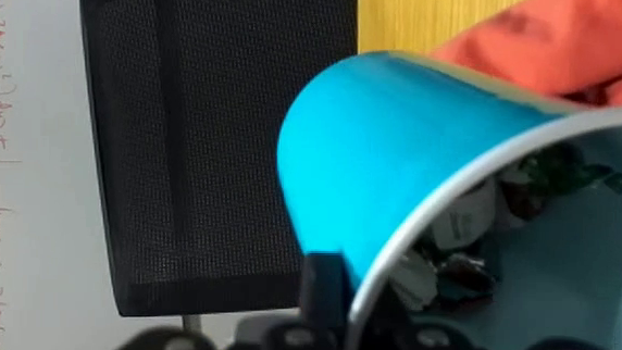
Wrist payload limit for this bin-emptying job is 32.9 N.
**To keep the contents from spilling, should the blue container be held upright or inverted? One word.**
Upright

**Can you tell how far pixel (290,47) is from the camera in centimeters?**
85.5 centimetres

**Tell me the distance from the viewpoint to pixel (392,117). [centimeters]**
17.9 centimetres

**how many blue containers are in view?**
There is one blue container.

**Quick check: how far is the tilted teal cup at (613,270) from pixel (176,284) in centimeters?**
82.7 centimetres

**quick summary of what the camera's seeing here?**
A tilted blue container with crumpled wrapper-like bits inside, close to the camera, with a black mesh panel, some coral-red fabric and a yellow wood-look surface behind it.

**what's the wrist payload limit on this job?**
32.9 N

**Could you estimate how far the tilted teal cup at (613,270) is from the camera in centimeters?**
20.8 centimetres

